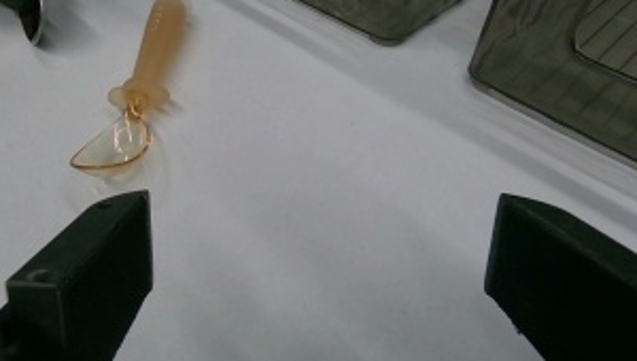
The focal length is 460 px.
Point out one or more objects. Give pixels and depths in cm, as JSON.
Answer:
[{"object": "table", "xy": [143, 64], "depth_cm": 20.8}]

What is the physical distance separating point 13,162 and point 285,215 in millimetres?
115

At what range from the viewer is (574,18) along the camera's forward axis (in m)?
0.175

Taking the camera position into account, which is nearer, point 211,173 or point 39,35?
point 211,173

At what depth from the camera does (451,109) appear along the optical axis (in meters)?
0.209

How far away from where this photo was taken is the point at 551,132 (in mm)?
202

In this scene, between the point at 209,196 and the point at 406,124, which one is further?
the point at 406,124

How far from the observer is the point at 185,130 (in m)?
0.193

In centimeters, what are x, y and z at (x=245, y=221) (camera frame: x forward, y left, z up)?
(16.4, 2.6, -1.5)

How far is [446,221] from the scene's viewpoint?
169mm

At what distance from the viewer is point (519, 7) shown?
0.185m

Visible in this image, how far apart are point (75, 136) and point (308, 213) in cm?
10.7

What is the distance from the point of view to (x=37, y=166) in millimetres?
176

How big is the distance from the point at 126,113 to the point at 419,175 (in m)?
0.125

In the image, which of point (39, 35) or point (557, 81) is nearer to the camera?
point (557, 81)

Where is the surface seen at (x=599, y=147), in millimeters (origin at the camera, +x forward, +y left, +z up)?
(195, -112, 13)

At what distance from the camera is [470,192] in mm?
179

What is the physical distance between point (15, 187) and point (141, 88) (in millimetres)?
65
